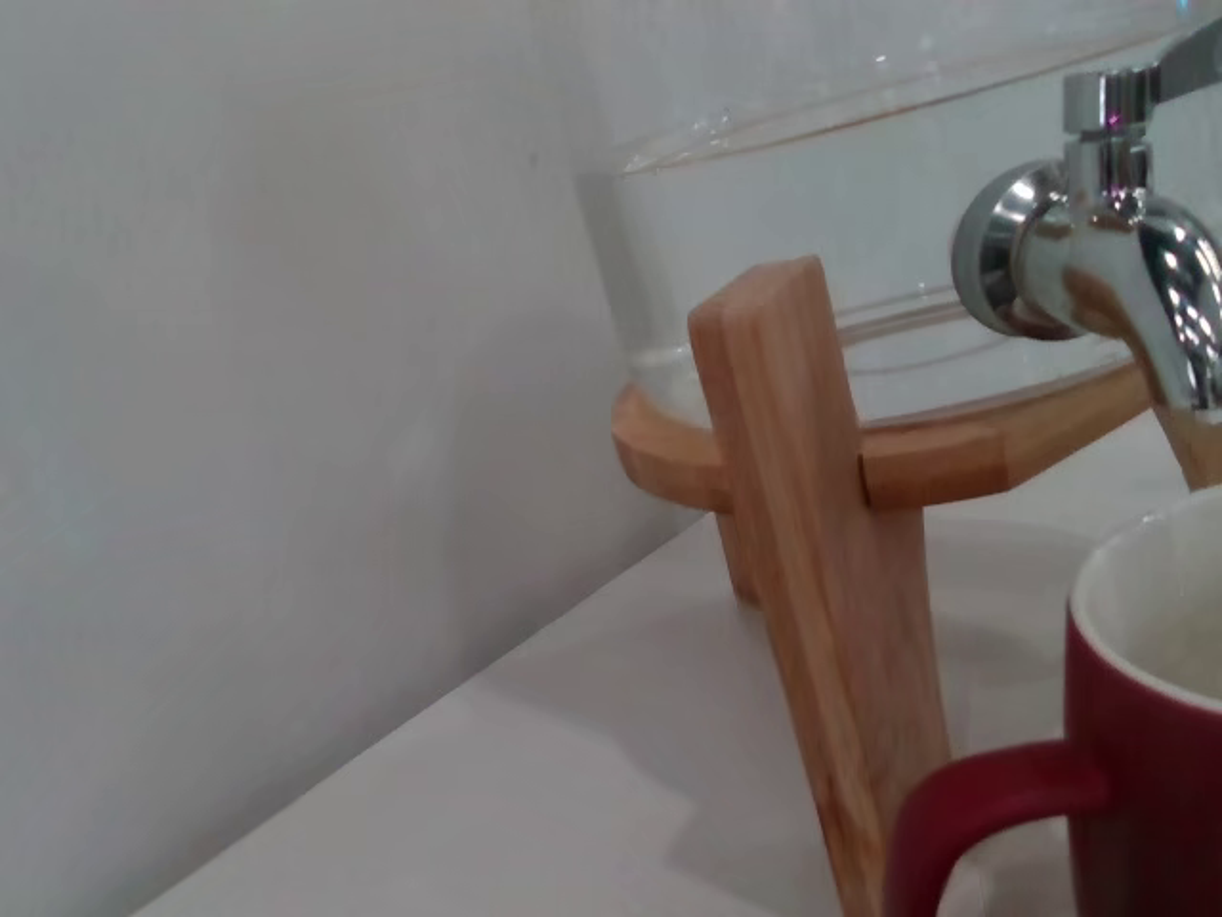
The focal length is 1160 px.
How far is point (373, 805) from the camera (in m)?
0.352
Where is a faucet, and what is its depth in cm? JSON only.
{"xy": [1110, 230], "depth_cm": 19.2}
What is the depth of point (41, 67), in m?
0.300
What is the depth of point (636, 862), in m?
0.297
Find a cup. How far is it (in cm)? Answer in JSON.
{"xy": [1146, 726], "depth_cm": 16.4}
